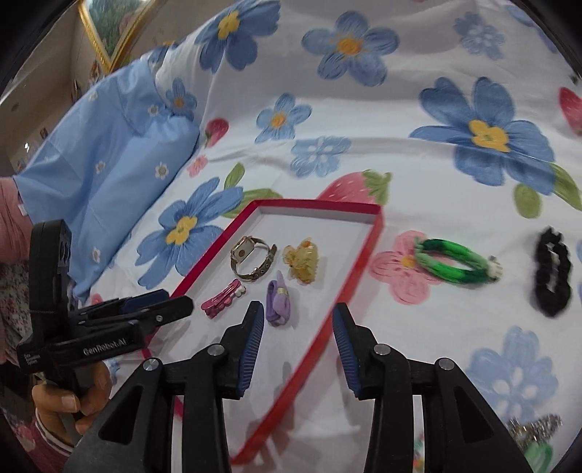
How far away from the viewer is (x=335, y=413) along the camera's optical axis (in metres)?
0.14

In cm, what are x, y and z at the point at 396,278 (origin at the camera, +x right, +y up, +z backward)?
(9.4, -2.6, -19.4)

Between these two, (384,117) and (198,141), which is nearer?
(384,117)

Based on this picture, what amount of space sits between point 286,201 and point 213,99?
446 mm

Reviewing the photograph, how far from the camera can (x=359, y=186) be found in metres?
0.29

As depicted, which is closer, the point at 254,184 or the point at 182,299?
the point at 182,299

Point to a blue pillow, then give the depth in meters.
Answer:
(109,175), 0.514 meters

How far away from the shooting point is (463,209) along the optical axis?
7.74 inches

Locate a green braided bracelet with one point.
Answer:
(457, 264)

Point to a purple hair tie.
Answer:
[278, 302]

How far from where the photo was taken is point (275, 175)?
0.40m

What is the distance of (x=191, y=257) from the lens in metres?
0.34

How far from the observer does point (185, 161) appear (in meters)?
0.60

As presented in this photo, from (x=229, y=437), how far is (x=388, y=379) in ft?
0.57

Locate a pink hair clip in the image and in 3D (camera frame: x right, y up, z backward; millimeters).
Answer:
[222, 298], at (-86, -57, -251)

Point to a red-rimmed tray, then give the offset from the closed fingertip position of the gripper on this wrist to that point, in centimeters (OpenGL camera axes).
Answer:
[360,255], offset (5.7, 3.2, -6.7)

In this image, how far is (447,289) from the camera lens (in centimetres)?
16.4

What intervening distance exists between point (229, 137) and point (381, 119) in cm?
39.0

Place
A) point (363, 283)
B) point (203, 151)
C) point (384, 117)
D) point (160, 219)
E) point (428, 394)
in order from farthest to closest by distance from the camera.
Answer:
1. point (203, 151)
2. point (160, 219)
3. point (384, 117)
4. point (363, 283)
5. point (428, 394)

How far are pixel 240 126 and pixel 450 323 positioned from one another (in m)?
0.59

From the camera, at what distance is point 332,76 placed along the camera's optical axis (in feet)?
1.10

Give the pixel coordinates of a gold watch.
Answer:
(251, 257)

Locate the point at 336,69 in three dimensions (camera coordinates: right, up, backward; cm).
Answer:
(7.8, 34.4, -31.9)
